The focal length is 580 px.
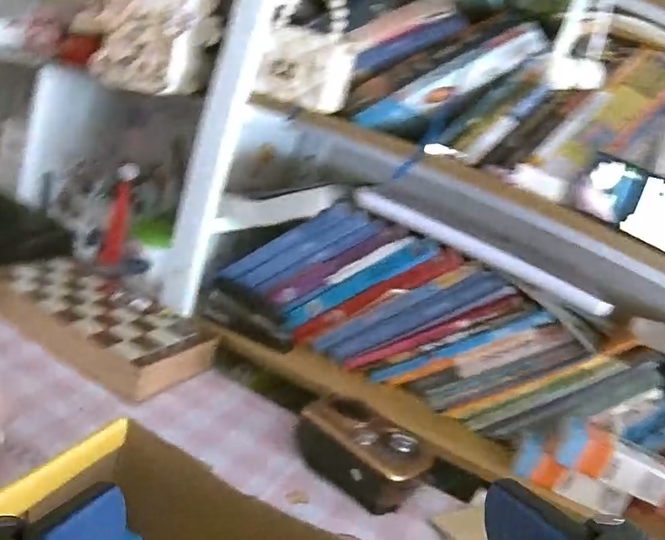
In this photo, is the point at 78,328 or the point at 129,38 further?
the point at 129,38

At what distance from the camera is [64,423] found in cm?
51.0

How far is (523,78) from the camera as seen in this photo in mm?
617

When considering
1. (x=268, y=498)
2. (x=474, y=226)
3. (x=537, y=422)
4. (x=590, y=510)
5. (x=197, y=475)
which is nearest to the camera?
(x=197, y=475)

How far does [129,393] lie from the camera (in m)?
0.58

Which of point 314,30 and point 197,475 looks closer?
point 197,475

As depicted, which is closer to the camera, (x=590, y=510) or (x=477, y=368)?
(x=590, y=510)

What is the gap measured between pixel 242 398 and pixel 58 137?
60.7cm

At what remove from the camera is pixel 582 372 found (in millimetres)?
624

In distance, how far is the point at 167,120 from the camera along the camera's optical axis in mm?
1040

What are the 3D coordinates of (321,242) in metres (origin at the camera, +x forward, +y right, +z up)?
(0.733, -0.013, 0.034)

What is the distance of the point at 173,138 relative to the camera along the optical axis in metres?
1.03

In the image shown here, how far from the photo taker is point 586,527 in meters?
0.09

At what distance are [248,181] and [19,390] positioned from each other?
0.41 m

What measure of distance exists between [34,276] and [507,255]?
57.8 centimetres

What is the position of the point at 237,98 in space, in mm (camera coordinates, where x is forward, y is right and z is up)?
(650, -107, 200)

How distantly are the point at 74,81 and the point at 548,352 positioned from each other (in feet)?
2.82

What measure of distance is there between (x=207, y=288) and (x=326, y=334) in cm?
16.6

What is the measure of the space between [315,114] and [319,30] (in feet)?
0.34

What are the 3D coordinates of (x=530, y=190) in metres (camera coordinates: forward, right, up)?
(0.578, 0.203, 0.086)

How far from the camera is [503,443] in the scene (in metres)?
0.67

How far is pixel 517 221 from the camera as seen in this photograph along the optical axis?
69.6 cm

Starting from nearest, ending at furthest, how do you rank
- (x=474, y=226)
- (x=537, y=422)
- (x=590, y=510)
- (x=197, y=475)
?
(x=197, y=475) < (x=590, y=510) < (x=537, y=422) < (x=474, y=226)
